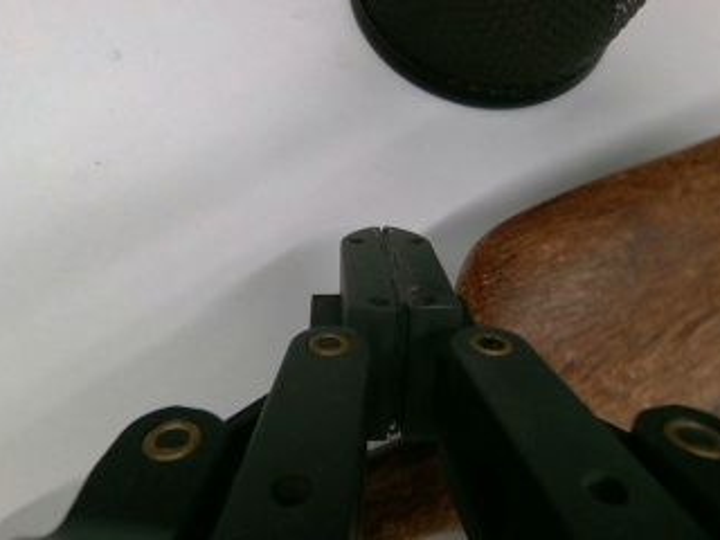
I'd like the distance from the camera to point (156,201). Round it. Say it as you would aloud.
five inches
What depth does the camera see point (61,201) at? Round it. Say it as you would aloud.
five inches
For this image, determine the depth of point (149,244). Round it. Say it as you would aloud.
five inches
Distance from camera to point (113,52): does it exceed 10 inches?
no
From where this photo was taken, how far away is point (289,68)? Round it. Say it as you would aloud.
six inches
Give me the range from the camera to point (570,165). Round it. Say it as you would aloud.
six inches
